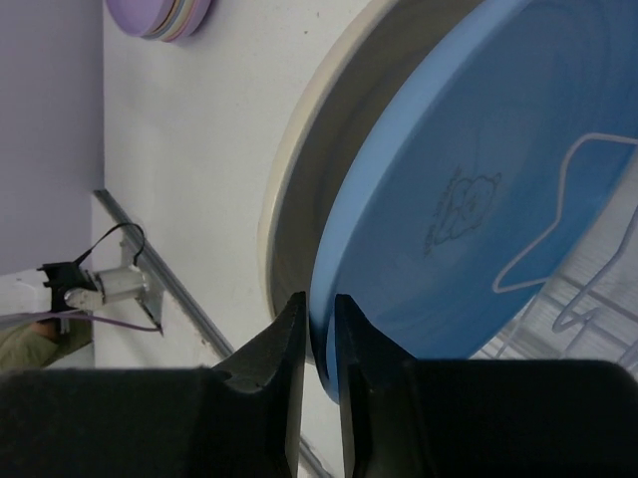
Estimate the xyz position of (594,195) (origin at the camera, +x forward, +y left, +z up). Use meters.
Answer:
(0.213, -0.149, 0.025)

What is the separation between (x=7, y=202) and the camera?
2.553 feet

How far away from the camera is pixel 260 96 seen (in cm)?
42.6

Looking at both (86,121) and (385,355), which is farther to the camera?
(86,121)

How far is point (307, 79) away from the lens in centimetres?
37.2

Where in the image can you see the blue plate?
(478, 199)

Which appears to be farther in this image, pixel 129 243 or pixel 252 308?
pixel 129 243

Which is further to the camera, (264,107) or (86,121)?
(86,121)

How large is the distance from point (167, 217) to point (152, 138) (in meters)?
0.132

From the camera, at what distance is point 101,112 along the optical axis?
0.794 meters

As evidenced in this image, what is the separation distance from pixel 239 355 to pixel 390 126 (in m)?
0.070

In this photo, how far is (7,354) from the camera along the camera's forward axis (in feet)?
4.826

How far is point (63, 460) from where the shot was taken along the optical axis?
0.097 feet

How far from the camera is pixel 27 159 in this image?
0.759 metres

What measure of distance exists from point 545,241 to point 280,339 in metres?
0.188

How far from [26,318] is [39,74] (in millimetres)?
433

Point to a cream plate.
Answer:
(293, 188)

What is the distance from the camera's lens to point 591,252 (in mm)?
230

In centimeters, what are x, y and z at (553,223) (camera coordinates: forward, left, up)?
(21.8, -12.9, 1.0)
